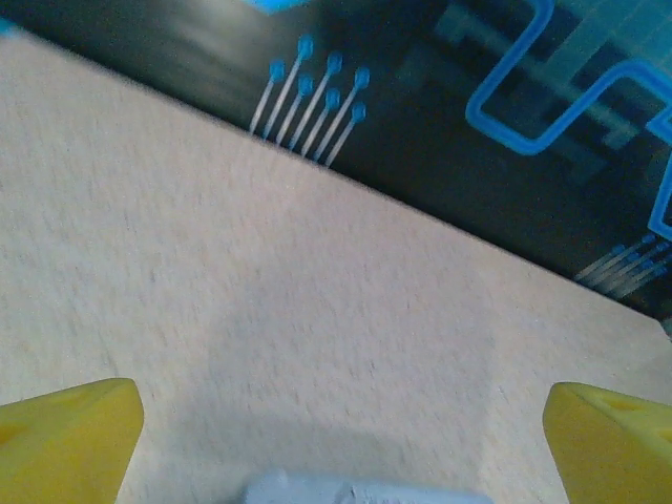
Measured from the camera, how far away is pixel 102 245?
33.0 cm

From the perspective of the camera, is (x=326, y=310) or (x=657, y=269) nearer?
(x=326, y=310)

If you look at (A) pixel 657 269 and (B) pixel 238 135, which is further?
(A) pixel 657 269

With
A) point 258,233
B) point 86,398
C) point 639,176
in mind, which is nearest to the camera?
point 86,398

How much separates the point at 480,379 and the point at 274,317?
0.793 ft

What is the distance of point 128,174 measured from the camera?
38.8 cm

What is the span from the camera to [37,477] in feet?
0.209

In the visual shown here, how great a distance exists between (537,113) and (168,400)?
519mm

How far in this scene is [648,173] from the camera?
57.4 cm

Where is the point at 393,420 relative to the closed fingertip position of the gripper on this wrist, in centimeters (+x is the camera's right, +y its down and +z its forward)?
(4.9, 11.6, 26.8)

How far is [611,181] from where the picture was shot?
585 mm

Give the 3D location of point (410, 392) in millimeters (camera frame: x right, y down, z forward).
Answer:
(71, 134, 389)

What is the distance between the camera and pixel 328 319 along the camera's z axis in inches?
15.58

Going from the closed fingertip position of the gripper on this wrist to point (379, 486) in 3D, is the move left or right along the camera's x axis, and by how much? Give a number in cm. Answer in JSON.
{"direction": "right", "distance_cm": 2.4}

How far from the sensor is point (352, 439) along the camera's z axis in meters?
0.331

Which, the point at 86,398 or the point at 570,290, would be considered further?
the point at 570,290

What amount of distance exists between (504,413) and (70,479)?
0.447m

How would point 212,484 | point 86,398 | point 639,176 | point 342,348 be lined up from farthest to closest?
point 639,176
point 342,348
point 212,484
point 86,398

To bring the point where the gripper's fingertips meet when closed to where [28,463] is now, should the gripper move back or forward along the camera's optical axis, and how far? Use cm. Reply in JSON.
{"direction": "back", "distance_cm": 3.1}

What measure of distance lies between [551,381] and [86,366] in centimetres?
50.4

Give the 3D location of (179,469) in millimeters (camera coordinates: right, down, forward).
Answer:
(-101, 140, 260)

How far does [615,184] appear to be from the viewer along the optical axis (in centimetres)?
58.7

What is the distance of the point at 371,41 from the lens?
1.503 feet

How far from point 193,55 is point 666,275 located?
33.23 inches

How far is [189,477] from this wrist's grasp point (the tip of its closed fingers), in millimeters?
222

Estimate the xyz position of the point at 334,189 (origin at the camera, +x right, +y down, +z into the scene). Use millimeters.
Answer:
(-2, -81, 536)

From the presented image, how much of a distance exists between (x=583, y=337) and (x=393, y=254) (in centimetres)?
34.3
